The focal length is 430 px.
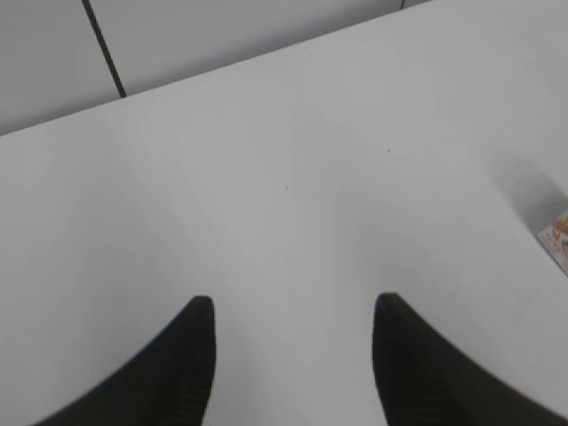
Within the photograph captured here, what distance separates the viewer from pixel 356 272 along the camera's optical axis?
354mm

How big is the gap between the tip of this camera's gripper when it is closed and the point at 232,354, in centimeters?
22.5

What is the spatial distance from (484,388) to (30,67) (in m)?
0.423

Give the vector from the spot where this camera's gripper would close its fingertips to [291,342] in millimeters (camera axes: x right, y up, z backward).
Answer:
(1, -73, -207)

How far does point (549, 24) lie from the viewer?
0.514 meters

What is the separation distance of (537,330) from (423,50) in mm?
303

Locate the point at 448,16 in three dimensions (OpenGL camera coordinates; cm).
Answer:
(18.6, 21.2, -50.6)

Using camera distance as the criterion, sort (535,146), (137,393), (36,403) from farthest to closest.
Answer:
1. (535,146)
2. (36,403)
3. (137,393)

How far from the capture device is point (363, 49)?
479 millimetres

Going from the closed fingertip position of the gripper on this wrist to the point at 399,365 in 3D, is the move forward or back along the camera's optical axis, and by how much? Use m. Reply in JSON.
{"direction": "back", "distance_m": 0.024}

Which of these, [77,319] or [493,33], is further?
[493,33]

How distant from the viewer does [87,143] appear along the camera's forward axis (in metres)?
0.409

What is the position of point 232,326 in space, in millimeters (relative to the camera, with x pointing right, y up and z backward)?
(-41, -96, -335)

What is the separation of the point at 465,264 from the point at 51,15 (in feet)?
1.295

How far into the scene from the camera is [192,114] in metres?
0.425

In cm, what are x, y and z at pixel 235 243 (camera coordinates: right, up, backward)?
(-4.3, -3.6, -36.6)

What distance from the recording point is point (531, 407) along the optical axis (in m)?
0.069

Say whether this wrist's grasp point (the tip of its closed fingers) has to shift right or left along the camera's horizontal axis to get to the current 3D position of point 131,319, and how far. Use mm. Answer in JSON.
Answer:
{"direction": "left", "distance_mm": 121}

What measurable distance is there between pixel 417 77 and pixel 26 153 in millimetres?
391

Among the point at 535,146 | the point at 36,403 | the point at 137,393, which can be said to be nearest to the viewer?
the point at 137,393

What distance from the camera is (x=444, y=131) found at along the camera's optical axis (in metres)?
0.430

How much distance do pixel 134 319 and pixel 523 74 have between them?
458mm

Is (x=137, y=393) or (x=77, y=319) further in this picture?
(x=77, y=319)

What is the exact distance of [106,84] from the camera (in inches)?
16.79

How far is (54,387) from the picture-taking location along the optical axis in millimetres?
313

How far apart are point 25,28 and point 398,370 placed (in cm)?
39.1

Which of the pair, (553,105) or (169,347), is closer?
(169,347)
